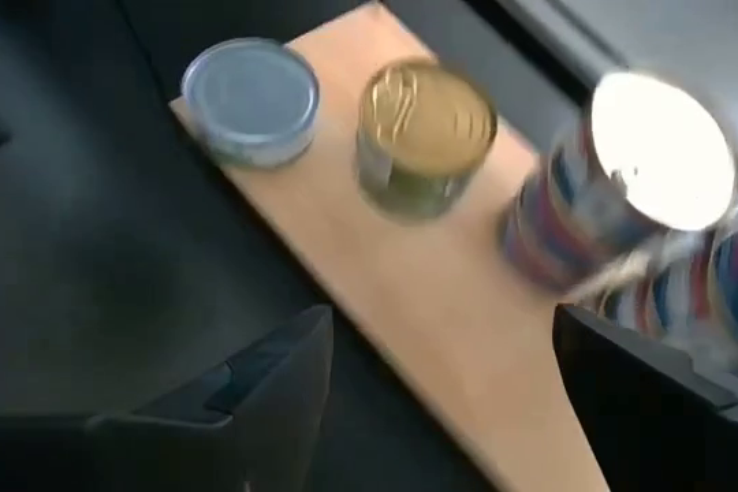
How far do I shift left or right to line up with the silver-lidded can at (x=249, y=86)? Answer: 11.7 centimeters left.
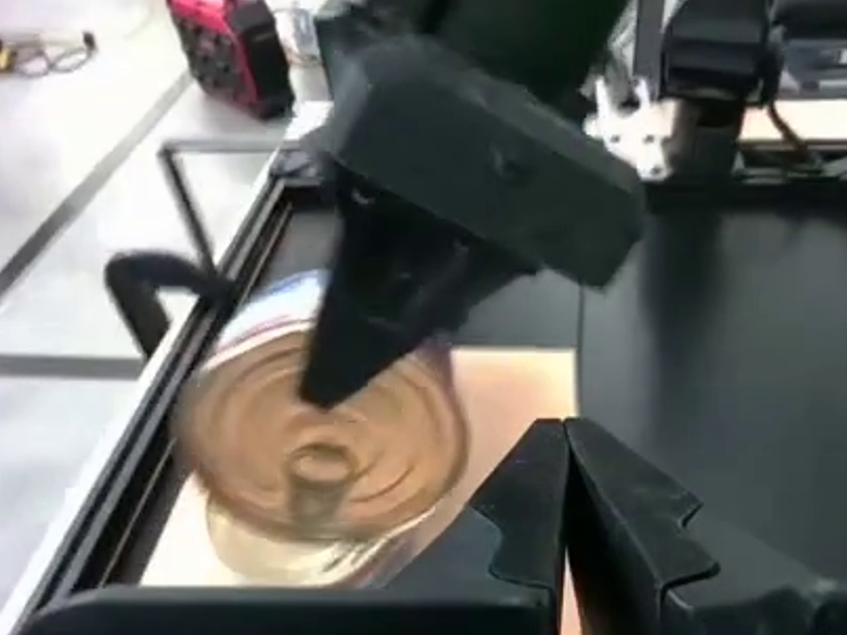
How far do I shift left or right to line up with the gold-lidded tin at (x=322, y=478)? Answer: 6.6 centimeters left.
